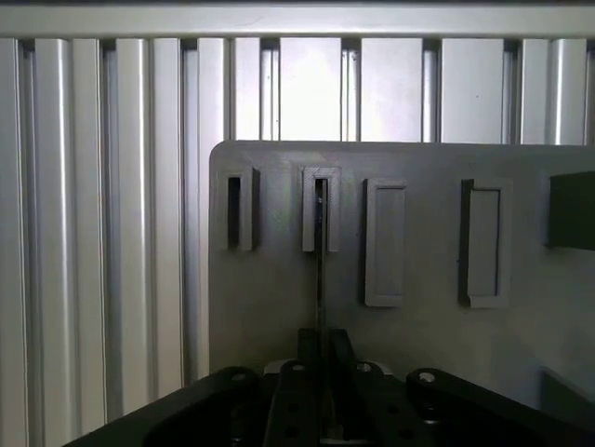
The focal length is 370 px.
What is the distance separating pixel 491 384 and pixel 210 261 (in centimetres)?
14.8

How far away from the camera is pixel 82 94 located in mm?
180

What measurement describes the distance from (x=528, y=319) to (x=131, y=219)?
0.655 feet

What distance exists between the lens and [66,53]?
0.180m

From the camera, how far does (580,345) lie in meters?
0.175

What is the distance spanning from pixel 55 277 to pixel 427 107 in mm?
205

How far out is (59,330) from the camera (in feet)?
0.600

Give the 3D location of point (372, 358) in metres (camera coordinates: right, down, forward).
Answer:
(0.036, 0.063, 0.174)

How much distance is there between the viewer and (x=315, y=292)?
173mm

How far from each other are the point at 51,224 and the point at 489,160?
216mm

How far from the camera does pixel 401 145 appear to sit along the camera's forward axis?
0.172 metres

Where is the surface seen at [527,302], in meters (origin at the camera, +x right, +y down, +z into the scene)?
(0.111, 0.036, 0.173)

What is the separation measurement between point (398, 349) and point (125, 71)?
190 mm

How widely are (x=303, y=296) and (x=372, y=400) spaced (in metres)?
0.088

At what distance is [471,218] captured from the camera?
0.166 meters

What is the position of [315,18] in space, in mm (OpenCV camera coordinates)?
(9, -103, 178)

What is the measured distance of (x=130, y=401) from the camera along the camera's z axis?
0.184 metres

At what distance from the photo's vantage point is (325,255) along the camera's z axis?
17.3 centimetres
